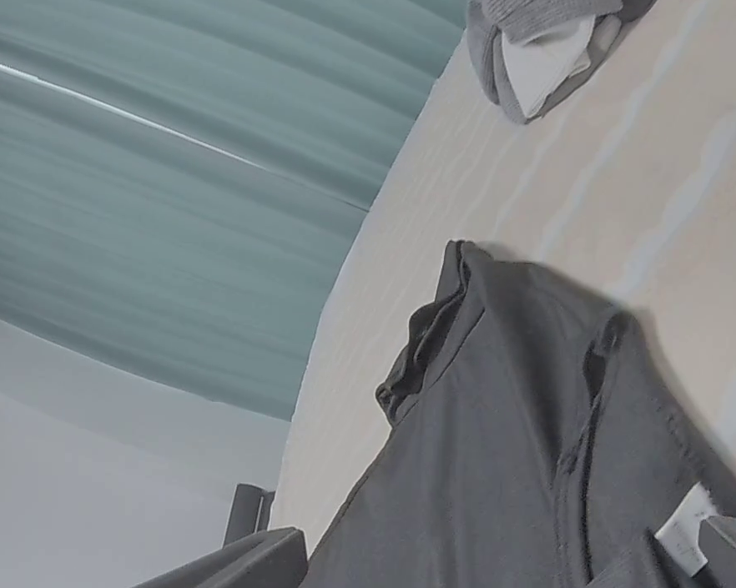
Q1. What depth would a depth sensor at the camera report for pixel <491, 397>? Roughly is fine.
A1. 22 centimeters

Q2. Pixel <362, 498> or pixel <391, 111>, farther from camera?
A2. Pixel <391, 111>

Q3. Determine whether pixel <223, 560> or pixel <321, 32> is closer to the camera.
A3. Pixel <223, 560>

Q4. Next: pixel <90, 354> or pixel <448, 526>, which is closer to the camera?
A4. Pixel <448, 526>

